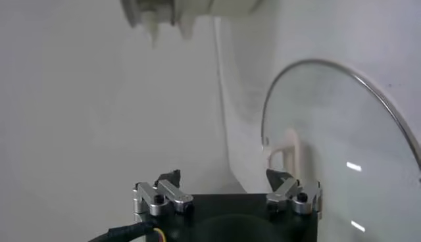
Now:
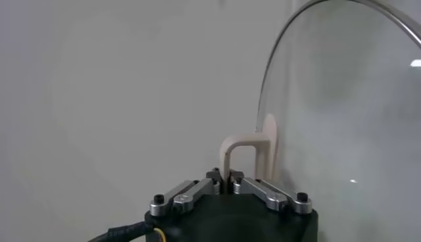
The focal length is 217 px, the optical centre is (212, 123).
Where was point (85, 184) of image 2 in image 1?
[39, 228]
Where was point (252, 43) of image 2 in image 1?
[191, 67]
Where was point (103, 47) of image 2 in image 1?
[45, 84]
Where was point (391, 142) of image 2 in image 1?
[291, 139]
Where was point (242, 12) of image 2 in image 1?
[177, 41]
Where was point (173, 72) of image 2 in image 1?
[122, 100]
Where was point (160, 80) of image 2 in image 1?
[110, 109]
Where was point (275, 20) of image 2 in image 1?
[207, 46]
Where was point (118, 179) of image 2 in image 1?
[78, 214]
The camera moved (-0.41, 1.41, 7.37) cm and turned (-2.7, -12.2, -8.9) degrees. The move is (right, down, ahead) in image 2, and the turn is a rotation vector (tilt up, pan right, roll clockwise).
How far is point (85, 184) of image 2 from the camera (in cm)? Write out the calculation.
Match in image 1: (39, 228)
Lens distortion: small
Without the rotation = (39, 228) rotated by (2.7, 12.2, 8.9) degrees = (96, 182)
Disparity in x = 96 - 85 = 11 px
Pixels from centre = 96 - 212 = -116 px
Depth = (focal length × move right - pixels from centre × move ahead) / disparity = (217 × (-0.41) - (-116) × 7.37) / 11 = (-88.97 - (-854.92)) / 11 = 765.95 / 11 = 69.6 cm
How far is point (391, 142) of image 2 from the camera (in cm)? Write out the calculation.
Match in image 1: (291, 139)
Lens distortion: small
Without the rotation = (291, 139) rotated by (2.7, 12.2, 8.9) degrees = (345, 147)
Disparity in x = 345 - 391 = -46 px
Pixels from centre = 345 - 212 = 133 px
Depth = (focal length × move right - pixels from centre × move ahead) / disparity = (217 × (-0.41) - 133 × 7.37) / (-46) = (-88.97 - 980.21) / (-46) = -1069.18 / (-46) = 23.2 cm
